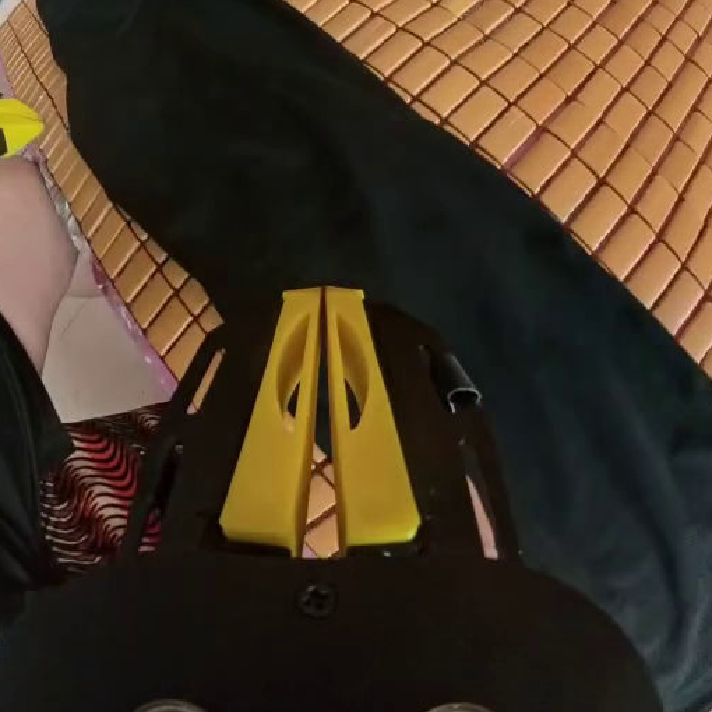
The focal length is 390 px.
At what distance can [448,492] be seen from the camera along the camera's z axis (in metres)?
0.069

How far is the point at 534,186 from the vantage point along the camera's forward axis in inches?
8.10

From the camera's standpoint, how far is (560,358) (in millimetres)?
207

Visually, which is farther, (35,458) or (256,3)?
(35,458)

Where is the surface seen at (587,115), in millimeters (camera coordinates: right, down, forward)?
(155, -147, 199)

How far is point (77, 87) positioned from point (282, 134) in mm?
239

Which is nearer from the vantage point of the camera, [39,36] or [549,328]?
[549,328]

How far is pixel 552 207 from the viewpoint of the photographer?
0.205m

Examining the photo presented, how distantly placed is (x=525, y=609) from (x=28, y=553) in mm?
393

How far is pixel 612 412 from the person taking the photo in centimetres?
20.4

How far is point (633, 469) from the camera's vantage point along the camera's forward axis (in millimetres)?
202

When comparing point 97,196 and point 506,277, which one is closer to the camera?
point 506,277

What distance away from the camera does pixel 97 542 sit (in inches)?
12.35

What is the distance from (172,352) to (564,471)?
257mm

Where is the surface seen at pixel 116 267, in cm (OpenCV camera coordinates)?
(-17.9, -6.2, 25.3)

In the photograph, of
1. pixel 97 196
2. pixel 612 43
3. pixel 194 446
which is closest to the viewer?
pixel 194 446

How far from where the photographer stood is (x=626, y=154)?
197 millimetres

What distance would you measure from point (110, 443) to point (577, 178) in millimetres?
526

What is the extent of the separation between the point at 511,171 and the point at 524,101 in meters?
0.053

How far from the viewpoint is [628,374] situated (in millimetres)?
201

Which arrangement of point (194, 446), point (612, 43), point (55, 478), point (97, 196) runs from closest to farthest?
1. point (194, 446)
2. point (612, 43)
3. point (97, 196)
4. point (55, 478)

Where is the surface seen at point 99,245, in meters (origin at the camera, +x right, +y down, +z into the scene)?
(-0.200, -0.081, 0.256)

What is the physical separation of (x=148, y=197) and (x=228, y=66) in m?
0.114
